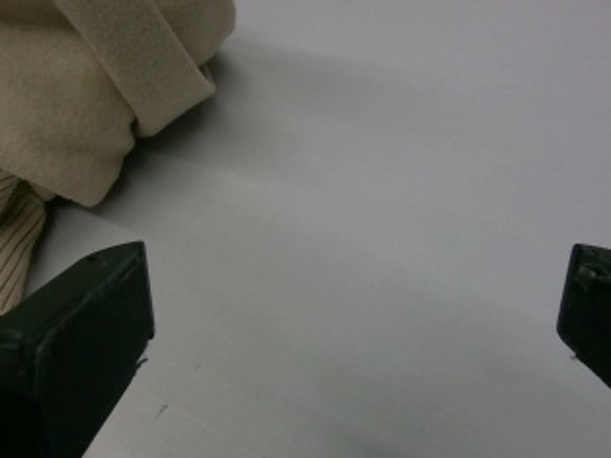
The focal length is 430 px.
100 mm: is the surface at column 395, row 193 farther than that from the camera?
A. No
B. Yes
B
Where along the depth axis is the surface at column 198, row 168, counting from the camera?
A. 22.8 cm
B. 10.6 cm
A
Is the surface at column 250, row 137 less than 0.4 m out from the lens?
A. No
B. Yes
B
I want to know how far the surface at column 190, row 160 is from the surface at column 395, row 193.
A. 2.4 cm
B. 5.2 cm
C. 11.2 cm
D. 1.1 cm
C
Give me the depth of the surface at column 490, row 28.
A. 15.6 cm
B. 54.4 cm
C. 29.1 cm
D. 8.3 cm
C
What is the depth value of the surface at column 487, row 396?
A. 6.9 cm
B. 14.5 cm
B
